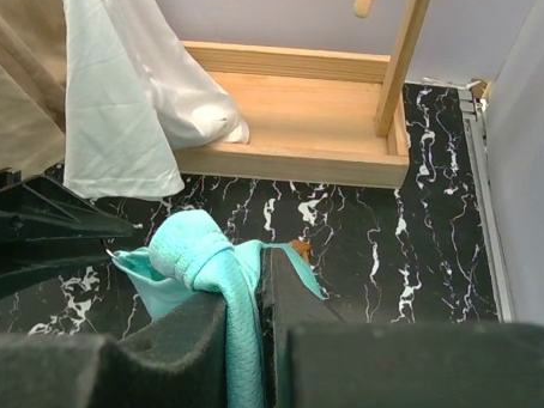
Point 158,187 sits 47 cm from the camera.
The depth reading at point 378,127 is 71 cm.
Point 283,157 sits 63 cm from the camera.
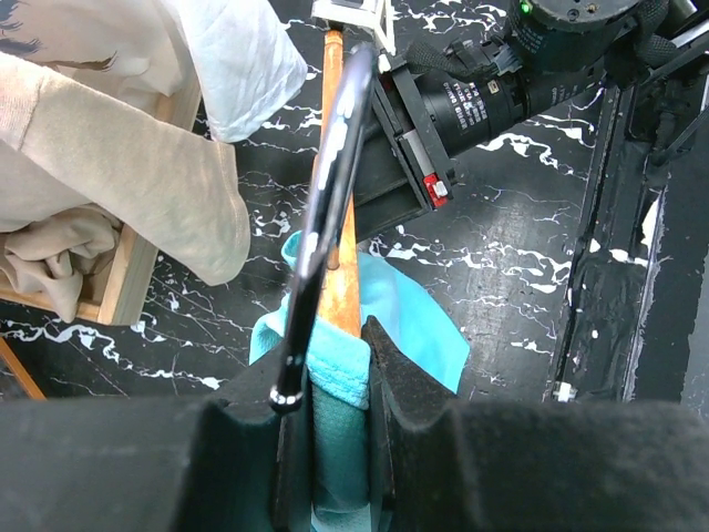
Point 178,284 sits 49 cm from the camera.
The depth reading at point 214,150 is 32 cm.
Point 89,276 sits 46 cm from the camera.
